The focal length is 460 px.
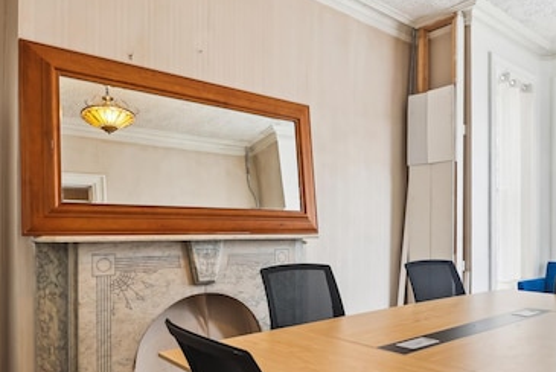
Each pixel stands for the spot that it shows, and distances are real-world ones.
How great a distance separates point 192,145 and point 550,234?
4.21 metres

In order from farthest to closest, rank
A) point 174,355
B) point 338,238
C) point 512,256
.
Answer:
point 512,256, point 338,238, point 174,355

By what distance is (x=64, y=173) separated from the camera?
254 centimetres

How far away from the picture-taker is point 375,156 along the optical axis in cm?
413

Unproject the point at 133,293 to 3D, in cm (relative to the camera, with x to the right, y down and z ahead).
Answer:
(-76, 59, 258)

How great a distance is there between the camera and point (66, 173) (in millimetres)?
2547

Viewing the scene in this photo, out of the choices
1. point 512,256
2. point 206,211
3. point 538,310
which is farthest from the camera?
point 512,256

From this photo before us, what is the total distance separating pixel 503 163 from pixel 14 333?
14.2 feet

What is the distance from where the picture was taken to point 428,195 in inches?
162

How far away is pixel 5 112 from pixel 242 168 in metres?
1.29

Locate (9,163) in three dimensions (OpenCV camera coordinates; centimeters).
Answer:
(-135, -9, 266)

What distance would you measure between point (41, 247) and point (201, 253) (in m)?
0.78

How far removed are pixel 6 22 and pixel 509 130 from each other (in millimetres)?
4302

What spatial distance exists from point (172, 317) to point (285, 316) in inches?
37.1

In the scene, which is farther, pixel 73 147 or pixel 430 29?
pixel 430 29

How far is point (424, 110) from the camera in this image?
4235 mm

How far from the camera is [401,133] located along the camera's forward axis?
4.38m

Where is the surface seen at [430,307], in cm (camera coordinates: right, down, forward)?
(88, 70, 250)

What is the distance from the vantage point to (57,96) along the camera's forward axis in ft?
8.41

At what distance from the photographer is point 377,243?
13.3 feet

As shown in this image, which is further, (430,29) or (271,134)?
(430,29)

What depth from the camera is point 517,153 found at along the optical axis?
4.70 m
